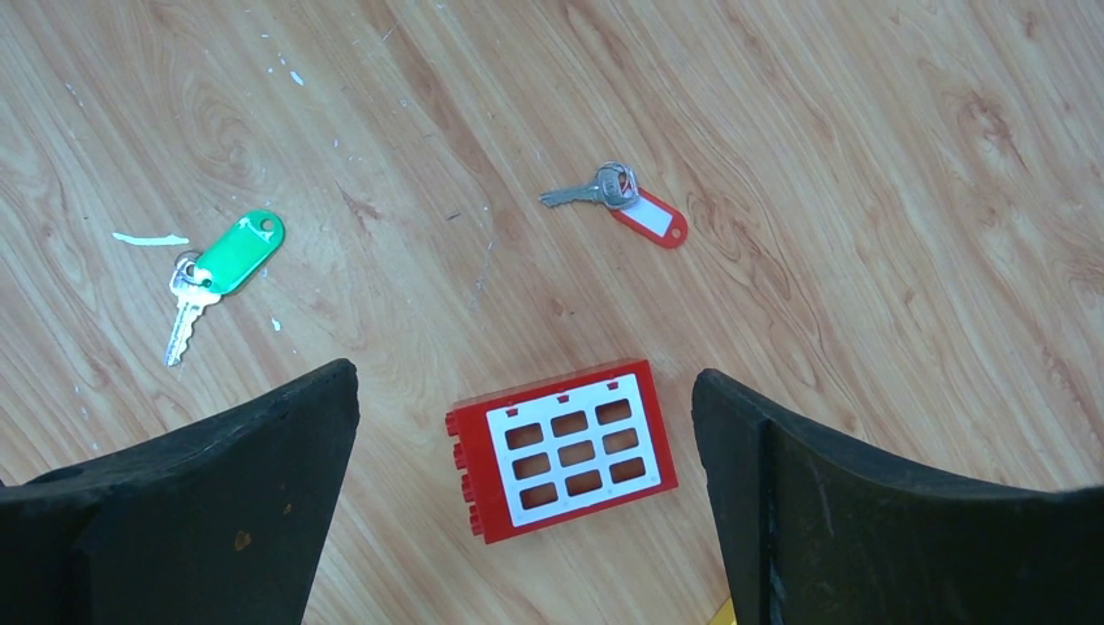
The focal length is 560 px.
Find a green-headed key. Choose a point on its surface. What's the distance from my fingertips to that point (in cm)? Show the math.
Where the fingertips would meet: at (523, 377), depth ≈ 14.9 cm
Green-headed key: at (240, 253), depth ≈ 27.1 cm
Ahead = object depth − fingertip depth = 27.1 − 14.9 = 12.2 cm
Right of the fingertips ≈ -14.3 cm
Down from the fingertips ≈ -4.5 cm
Total distance = √(ahead² + right² + down²) = √(12.2² + (-14.3)² + (-4.5)²) = 19.3 cm
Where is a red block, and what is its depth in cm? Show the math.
Pixel: (561, 452)
Edges: (462, 475), (662, 424)
Size in the image = √((662 − 462)² + (475 − 424)²) = 206 px
Real size ≈ 9.7 cm
Distance = focal length × real size / size in the image = 560 × 9.7 / 206 = 26.4 cm
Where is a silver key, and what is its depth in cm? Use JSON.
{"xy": [611, 189], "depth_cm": 29.9}
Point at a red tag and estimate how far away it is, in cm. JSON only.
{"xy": [650, 215], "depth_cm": 30.3}
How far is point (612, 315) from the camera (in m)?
0.300
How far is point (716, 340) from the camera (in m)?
0.308
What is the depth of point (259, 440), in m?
0.098
